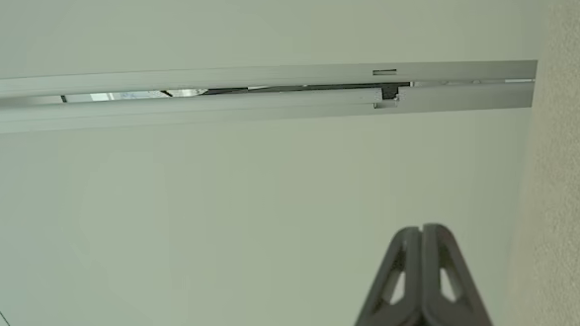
- the surface at <90, 296> or the surface at <147, 133> nearer camera: the surface at <147, 133>
- lens-to-surface at <362, 252> distance: 840 mm
- farther from viewpoint the surface at <94, 207> vs the surface at <445, 135>: the surface at <94, 207>
- Distance (the surface at <445, 135>, the surface at <339, 80>): 182 mm
